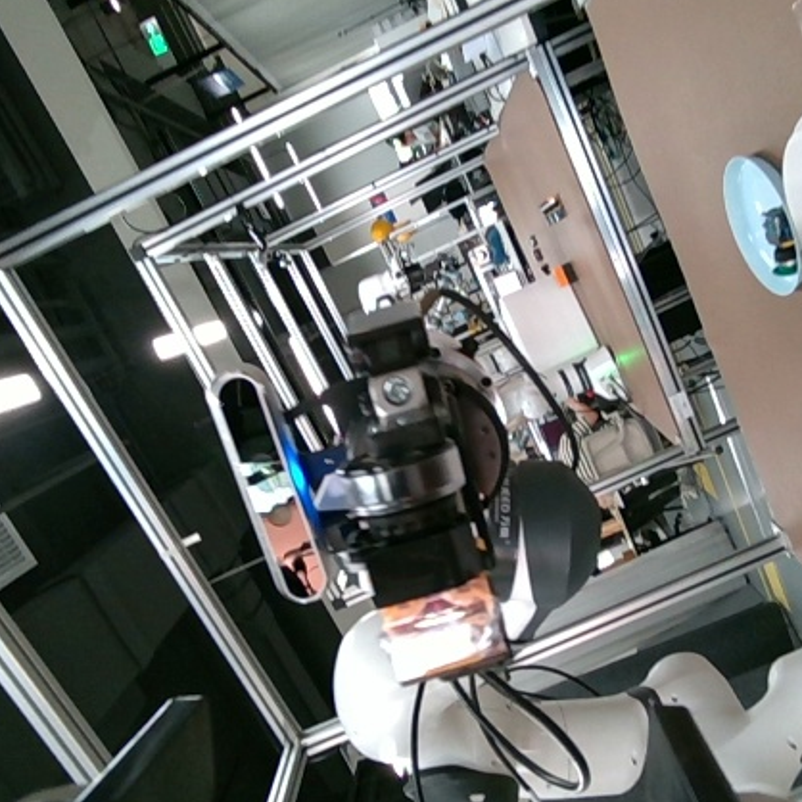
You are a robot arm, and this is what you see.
The switch: how wide?
[A] 34 mm
[B] 66 mm
-> [A]
